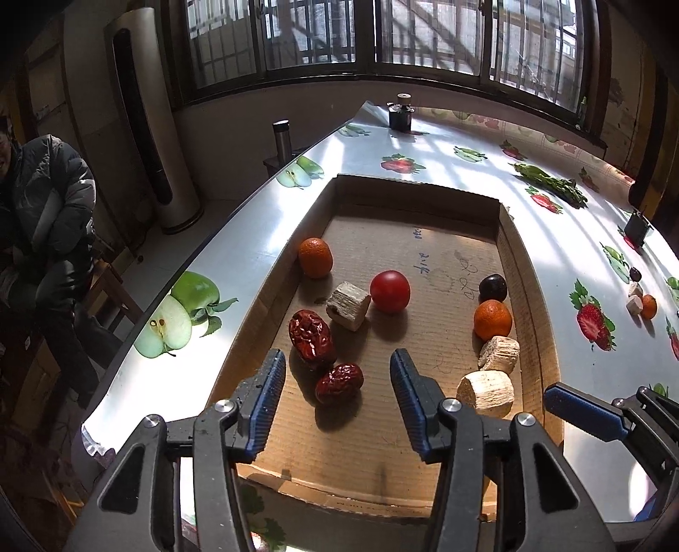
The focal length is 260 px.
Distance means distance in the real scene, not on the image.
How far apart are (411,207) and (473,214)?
0.247 feet

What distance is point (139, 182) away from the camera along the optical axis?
4.142ft

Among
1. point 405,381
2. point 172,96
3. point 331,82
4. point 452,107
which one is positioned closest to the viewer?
point 405,381

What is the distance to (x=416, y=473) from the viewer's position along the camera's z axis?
12.1cm

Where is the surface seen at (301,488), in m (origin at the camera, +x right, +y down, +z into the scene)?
(-0.017, 0.095, 0.096)

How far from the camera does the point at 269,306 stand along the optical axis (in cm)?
18.3

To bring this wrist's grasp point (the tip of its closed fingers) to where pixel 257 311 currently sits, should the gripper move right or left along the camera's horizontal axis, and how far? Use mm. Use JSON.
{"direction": "left", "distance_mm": 54}

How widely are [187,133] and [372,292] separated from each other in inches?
75.93

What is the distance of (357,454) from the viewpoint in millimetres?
132

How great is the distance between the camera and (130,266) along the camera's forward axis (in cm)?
141.8

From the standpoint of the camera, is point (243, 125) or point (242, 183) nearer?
point (243, 125)

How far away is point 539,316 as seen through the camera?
6.10 inches

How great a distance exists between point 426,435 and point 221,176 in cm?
194.7

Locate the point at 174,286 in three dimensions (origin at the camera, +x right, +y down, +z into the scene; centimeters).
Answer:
(-14.4, 0.0, 19.7)

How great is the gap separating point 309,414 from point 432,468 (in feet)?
0.280

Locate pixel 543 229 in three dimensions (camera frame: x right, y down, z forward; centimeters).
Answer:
(28.4, -7.8, 27.3)

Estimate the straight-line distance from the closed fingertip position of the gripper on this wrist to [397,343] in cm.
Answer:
6.5

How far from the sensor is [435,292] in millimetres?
208

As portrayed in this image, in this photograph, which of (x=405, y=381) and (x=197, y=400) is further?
(x=197, y=400)

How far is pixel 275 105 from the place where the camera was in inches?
46.00

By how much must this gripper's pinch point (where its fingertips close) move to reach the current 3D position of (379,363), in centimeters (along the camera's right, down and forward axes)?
(2.8, 1.8, 4.0)

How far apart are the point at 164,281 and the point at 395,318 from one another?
1550 mm

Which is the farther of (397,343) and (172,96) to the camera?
(172,96)

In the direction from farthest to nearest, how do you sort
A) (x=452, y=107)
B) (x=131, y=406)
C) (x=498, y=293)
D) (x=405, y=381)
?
1. (x=452, y=107)
2. (x=498, y=293)
3. (x=131, y=406)
4. (x=405, y=381)

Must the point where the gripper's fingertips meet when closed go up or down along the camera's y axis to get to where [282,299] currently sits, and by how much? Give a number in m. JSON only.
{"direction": "up", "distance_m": 0.025}

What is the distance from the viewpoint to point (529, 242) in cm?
25.5

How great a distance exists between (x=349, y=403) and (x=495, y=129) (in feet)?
2.373
